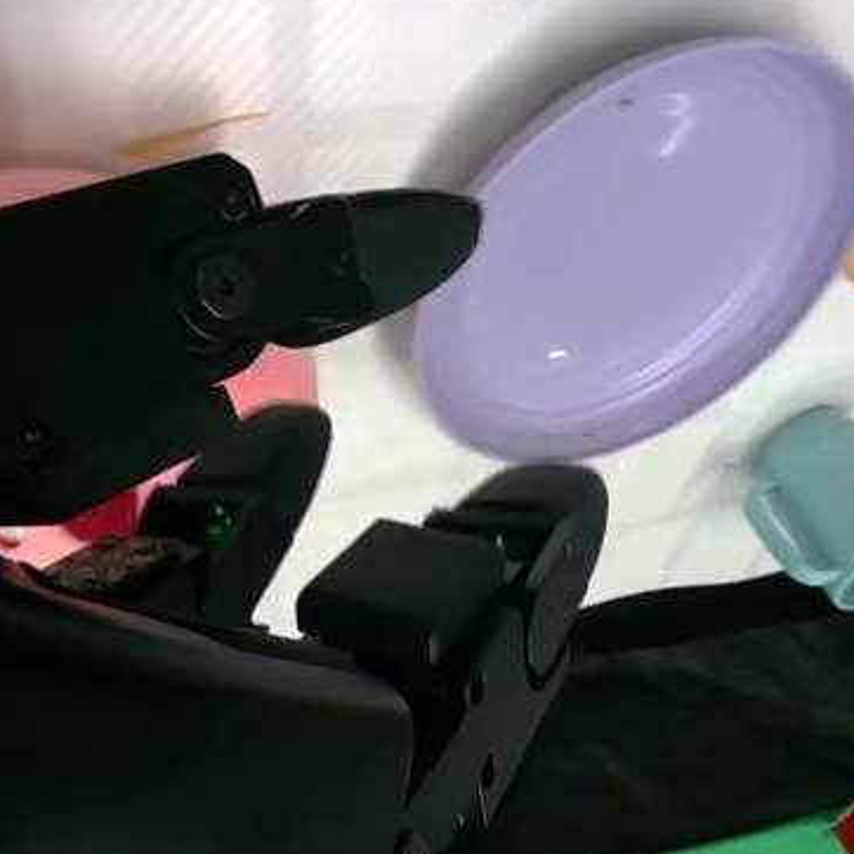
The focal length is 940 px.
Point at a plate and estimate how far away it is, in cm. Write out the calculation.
Pixel: (675, 213)
Endpoints: (455, 432), (828, 59)
Apparent size = √((828 − 455)² + (432 − 59)²) = 528 px
True size ≈ 18.8 cm
Depth = focal length × true size ÷ apparent size = 940 × 18.8 ÷ 528 = 33.5 cm
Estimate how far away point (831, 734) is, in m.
1.006
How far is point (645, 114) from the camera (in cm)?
31.9
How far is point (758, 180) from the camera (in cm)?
36.5
